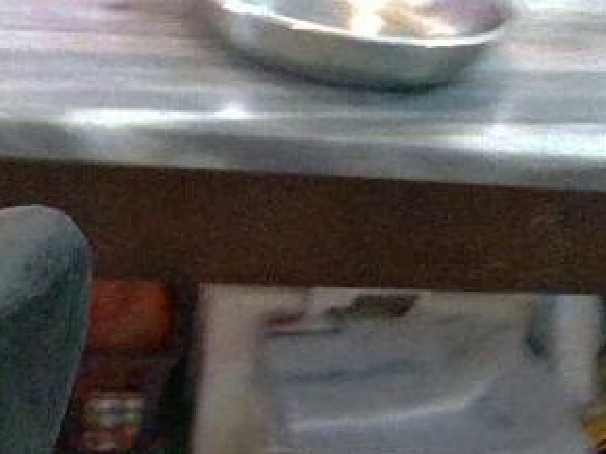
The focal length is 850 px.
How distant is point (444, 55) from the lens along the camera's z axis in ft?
1.125

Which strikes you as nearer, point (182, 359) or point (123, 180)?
point (123, 180)

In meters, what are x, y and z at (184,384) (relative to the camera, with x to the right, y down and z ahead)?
(-0.145, 0.192, 1.039)

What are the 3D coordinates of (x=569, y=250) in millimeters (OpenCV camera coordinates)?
(119, 11, 379)

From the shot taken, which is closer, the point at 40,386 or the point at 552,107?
the point at 40,386

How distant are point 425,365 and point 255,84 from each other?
0.620m

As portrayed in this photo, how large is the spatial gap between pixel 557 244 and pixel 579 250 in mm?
13

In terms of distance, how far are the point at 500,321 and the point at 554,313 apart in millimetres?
74

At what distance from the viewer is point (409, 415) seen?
858 mm

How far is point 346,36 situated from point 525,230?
116mm

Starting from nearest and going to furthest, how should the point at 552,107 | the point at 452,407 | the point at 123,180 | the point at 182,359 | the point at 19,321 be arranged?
the point at 19,321
the point at 123,180
the point at 552,107
the point at 452,407
the point at 182,359

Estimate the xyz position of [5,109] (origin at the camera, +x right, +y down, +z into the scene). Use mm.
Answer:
(-104, -41, 295)

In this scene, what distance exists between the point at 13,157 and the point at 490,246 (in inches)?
7.87

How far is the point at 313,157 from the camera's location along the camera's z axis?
0.321 m

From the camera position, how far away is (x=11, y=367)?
7.6 cm

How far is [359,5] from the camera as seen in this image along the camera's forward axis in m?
0.428

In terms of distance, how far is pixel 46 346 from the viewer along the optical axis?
0.086 m

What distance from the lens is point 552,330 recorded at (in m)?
1.001

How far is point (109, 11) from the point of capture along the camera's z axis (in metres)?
0.389

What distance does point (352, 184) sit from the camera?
13.08 inches

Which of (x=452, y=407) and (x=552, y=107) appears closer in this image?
(x=552, y=107)

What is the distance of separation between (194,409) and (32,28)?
73.5 cm

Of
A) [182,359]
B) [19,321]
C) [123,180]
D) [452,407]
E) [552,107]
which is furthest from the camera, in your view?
[182,359]
